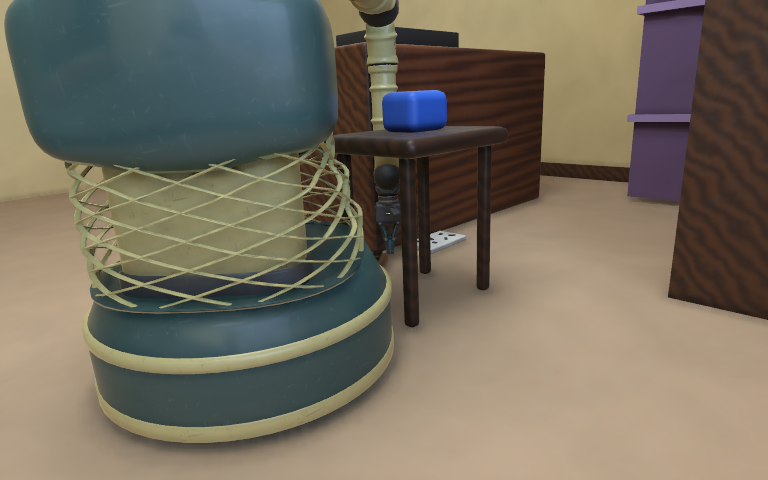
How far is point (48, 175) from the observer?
308.5 centimetres

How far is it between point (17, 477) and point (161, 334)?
28.7cm

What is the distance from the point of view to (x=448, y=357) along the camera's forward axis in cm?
96.8

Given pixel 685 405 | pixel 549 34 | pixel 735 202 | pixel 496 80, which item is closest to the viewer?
pixel 685 405

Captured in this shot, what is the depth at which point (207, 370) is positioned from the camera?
695 mm

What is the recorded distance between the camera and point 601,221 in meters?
1.898

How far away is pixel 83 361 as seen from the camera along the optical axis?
1.019m

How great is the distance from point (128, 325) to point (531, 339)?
75.4 centimetres

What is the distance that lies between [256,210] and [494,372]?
0.523m

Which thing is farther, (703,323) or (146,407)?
(703,323)

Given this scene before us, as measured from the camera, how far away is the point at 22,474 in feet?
2.319

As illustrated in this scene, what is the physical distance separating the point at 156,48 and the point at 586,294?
1081mm

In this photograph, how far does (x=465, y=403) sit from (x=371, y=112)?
96.7cm

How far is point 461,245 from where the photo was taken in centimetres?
167.9

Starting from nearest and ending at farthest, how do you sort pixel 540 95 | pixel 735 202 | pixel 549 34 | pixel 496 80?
pixel 735 202, pixel 496 80, pixel 540 95, pixel 549 34

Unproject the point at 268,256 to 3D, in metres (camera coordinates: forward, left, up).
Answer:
(0.740, 0.175, -0.025)

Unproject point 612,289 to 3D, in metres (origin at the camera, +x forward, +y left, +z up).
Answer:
(1.256, -0.587, -0.127)

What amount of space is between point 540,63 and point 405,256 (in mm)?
1508

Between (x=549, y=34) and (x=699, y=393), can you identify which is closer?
(x=699, y=393)

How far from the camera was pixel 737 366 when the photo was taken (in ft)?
2.925

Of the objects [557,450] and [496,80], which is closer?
[557,450]

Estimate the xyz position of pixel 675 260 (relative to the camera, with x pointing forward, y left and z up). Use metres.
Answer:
(1.162, -0.693, -0.049)

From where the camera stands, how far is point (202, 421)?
28.39 inches
